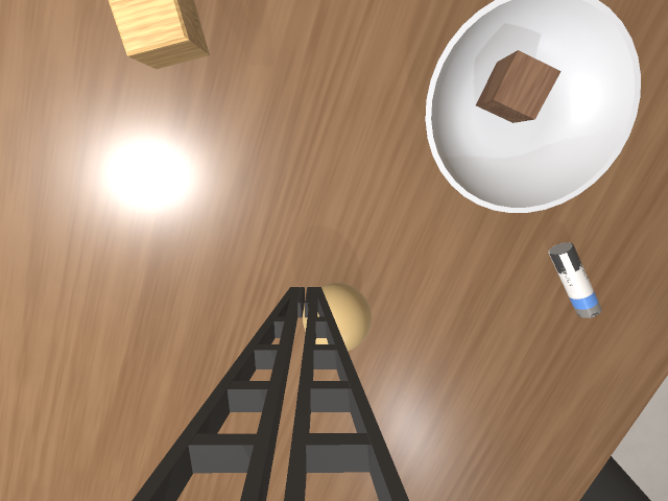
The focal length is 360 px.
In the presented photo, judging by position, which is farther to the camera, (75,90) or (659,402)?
(659,402)

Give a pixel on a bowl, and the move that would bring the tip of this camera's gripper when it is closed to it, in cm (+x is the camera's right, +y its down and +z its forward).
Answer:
(565, 121), offset (14.4, -9.2, 6.3)

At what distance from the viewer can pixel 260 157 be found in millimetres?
220

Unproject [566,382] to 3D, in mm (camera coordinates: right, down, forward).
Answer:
(167, 95, 260)

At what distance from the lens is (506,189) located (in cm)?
21.0

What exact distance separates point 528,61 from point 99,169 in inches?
9.82

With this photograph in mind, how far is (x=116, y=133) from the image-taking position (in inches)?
8.56

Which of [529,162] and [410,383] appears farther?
[410,383]

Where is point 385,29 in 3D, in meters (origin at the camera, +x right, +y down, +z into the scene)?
(0.029, -0.123, 0.201)

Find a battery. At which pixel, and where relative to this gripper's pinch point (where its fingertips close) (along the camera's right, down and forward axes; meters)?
[575, 280], offset (0.162, 0.001, 0.079)

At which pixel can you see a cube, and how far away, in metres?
(160, 30), 0.174 metres

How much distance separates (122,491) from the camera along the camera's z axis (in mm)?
291

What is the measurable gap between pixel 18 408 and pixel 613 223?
0.44 meters

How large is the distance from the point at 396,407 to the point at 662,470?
145.9 centimetres

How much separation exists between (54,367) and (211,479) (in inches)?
5.71

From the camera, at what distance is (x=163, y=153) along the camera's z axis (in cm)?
22.0

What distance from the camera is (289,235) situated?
0.764 feet

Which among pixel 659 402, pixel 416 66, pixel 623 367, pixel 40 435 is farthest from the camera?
pixel 659 402

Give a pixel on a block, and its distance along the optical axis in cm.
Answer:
(518, 88), 18.2 cm

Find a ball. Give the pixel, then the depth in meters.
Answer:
(347, 313), 0.205 meters

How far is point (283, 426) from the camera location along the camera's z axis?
272mm

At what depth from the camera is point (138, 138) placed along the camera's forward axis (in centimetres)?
21.8
